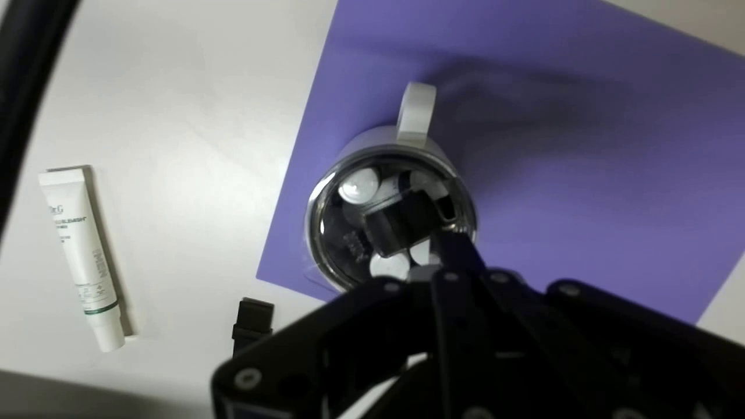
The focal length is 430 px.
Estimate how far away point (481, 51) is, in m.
0.276
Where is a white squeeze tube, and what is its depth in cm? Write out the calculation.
Position in the image: (63, 184)
Opposite edges: (59, 171), (108, 351)
Apparent size = sqrt((108 - 59)^2 + (351 - 171)^2) = 187 px
Real size: about 14.3 cm
Depth = focal length * real size / apparent size = 430 * 14.3 / 187 = 32.9 cm
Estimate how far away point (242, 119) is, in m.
0.295
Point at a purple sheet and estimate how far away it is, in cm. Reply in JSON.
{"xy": [588, 124], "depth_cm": 28.7}
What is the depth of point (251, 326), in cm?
34.2
